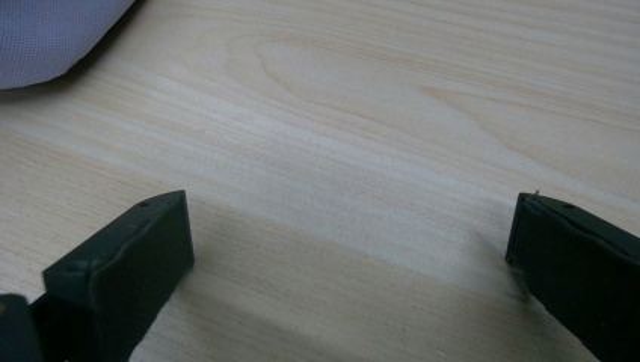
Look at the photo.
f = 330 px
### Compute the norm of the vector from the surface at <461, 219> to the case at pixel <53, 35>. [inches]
~5.9 inches

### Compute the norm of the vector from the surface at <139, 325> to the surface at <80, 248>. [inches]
~0.7 inches

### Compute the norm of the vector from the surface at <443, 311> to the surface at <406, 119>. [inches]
~2.6 inches

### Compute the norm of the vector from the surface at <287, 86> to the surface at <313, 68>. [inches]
~0.5 inches

